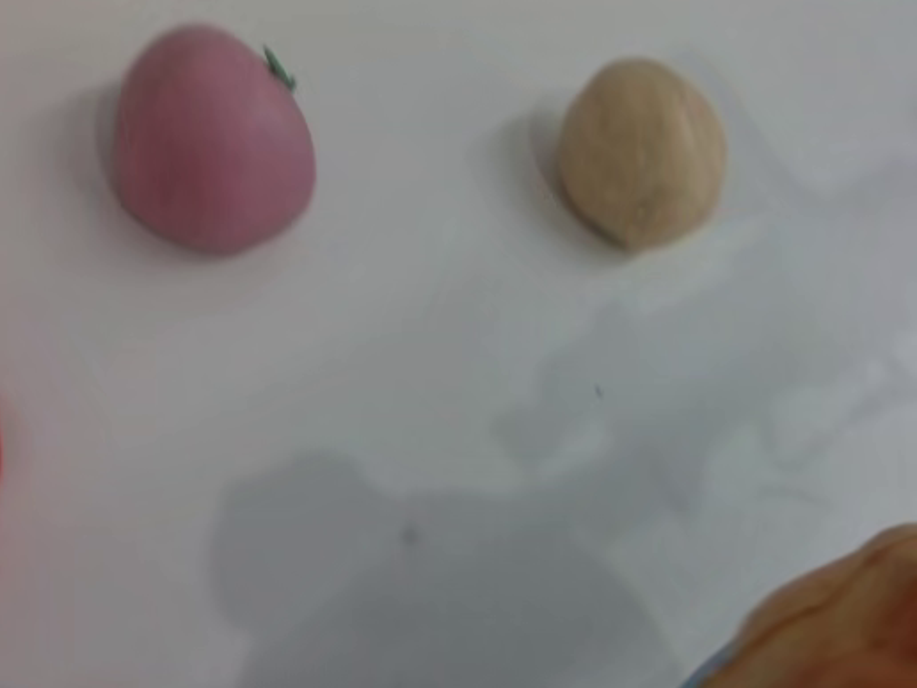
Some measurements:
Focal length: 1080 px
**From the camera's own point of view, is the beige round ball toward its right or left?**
right

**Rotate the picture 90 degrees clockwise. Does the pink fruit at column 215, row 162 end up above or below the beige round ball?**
above

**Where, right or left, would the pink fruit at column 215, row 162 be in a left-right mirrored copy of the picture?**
right

